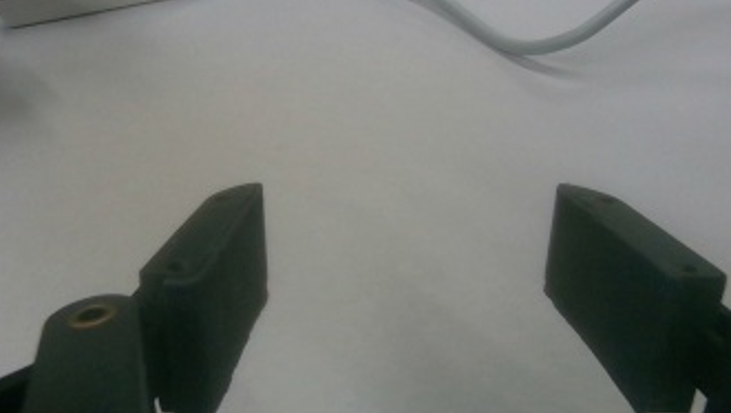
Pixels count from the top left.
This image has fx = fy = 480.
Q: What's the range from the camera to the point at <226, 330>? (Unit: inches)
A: I'd estimate 3.1 in.
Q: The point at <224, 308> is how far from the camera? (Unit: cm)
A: 7.7 cm, roughly.
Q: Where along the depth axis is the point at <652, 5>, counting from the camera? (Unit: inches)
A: The point at <652, 5> sits about 10.0 in away.
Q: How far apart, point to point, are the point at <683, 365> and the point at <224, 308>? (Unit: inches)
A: The distance is about 2.8 in.
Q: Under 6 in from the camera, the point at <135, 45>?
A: no
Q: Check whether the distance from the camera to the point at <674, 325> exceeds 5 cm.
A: yes
